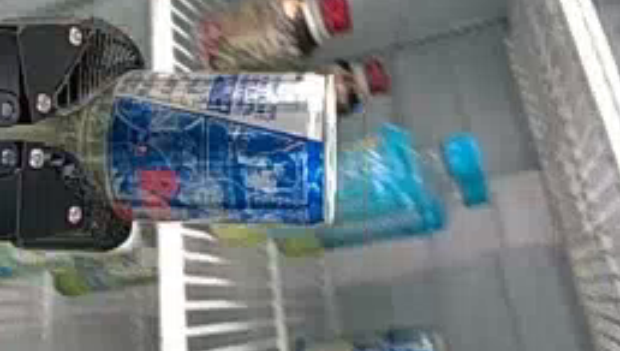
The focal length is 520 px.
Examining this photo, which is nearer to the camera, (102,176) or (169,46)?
(102,176)

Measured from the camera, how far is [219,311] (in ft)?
1.401

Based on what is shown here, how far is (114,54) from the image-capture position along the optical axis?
16.8 cm

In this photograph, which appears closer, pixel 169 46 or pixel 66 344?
pixel 169 46

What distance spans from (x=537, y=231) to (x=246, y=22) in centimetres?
39.5

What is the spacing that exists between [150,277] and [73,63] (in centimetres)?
46.0

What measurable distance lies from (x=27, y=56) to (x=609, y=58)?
0.281 meters

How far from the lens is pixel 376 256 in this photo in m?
0.648

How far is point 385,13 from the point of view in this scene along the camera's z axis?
0.589 metres

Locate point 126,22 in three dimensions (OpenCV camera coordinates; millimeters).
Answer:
(-194, -161, 535)

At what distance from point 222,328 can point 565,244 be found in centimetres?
39.1

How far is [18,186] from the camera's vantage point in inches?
5.34

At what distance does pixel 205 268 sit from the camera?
1.348 feet

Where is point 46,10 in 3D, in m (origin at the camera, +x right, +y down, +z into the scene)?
(-0.262, -0.164, 0.500)

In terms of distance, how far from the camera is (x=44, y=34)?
13.8cm

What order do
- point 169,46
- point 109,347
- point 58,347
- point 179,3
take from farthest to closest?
point 109,347 > point 58,347 > point 179,3 > point 169,46

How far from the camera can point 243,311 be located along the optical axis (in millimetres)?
455
